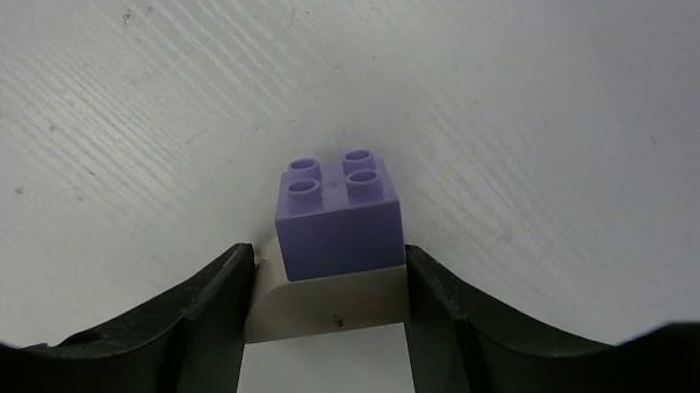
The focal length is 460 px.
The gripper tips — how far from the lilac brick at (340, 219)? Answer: About 3.9 cm
